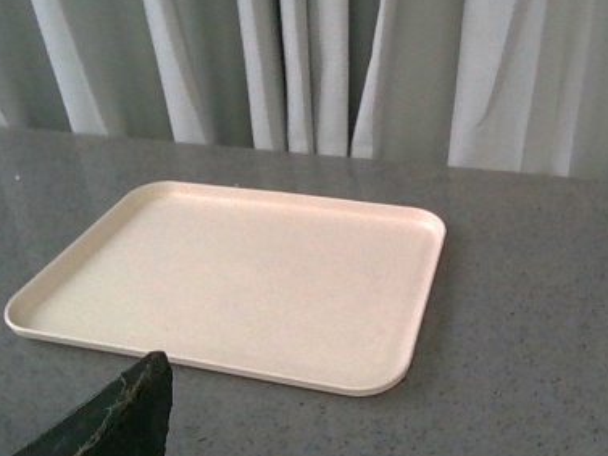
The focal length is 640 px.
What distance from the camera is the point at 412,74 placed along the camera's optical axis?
66.0 centimetres

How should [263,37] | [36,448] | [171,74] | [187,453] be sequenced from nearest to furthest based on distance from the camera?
1. [36,448]
2. [187,453]
3. [263,37]
4. [171,74]

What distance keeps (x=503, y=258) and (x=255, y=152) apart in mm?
338

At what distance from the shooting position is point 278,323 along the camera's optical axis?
0.49m

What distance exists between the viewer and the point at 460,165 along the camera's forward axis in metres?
0.69

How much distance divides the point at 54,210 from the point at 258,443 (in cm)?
37.9

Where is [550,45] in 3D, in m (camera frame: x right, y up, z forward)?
(0.223, 0.166, 0.559)

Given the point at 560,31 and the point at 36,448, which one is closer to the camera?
the point at 36,448

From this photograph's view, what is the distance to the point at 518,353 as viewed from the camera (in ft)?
1.43

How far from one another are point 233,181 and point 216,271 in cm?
17.2

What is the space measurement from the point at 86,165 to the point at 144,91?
11.8 cm

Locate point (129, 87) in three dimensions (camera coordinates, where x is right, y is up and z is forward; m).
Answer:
(-0.208, 0.170, 0.809)

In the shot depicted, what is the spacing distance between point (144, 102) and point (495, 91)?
1.421ft

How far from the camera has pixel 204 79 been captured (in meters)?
0.76

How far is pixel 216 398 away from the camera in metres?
0.43

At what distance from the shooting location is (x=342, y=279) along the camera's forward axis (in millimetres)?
526

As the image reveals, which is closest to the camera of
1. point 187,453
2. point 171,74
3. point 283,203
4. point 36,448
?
point 36,448

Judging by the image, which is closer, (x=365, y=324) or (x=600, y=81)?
(x=365, y=324)

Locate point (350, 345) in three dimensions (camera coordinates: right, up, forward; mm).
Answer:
(34, -84, 458)

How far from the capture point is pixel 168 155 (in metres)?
0.77

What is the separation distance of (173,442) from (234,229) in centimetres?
24.5

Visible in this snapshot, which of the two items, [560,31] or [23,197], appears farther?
[23,197]

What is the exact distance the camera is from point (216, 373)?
1.470ft
